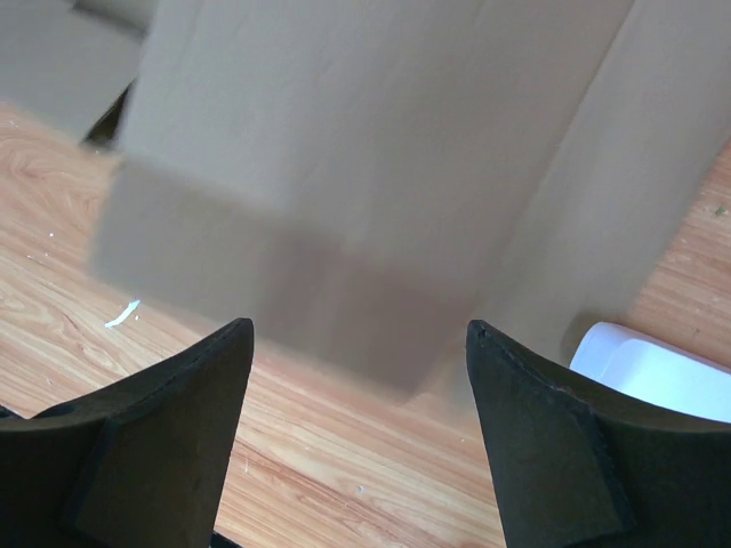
Which way must you shift to be aligned with the cardboard near (x=378, y=137): left or right? right
How far forward must the end effector still travel before its fingertips draw even with the cardboard near (x=378, y=137) in cm? Number only. 11.4
